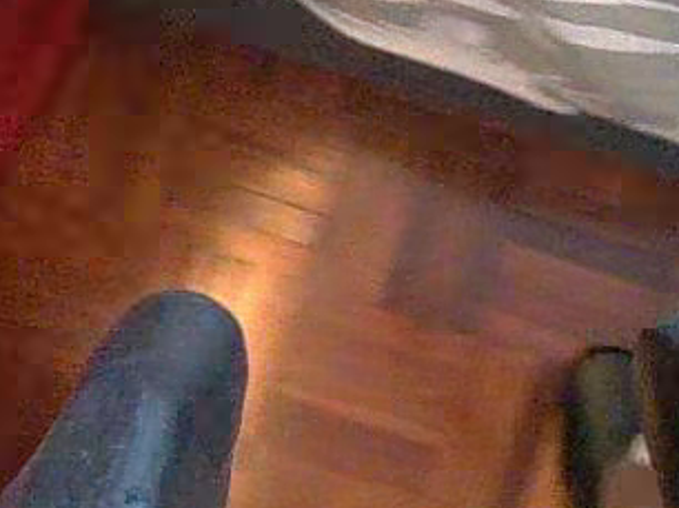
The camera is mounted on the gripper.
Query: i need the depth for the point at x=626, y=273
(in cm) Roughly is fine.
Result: 65 cm
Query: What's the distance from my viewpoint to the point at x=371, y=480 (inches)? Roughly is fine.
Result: 25 in
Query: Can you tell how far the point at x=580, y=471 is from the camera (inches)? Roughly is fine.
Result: 24 in
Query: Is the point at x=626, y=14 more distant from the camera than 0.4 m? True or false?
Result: False
